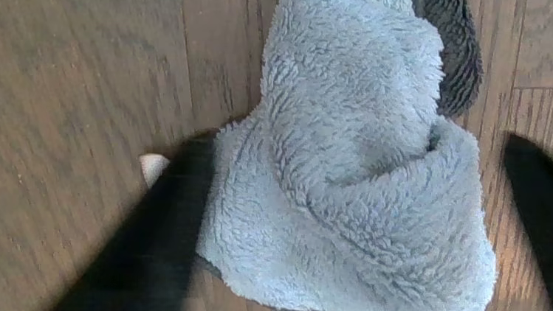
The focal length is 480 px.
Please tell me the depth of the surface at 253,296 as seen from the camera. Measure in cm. 18.6 centimeters
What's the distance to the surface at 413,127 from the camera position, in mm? 126 millimeters
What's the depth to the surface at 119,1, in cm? 19.1 centimeters
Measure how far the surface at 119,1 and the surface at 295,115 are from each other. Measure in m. 0.102 meters
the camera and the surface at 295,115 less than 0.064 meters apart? No
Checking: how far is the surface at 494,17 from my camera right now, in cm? 17.6 centimeters
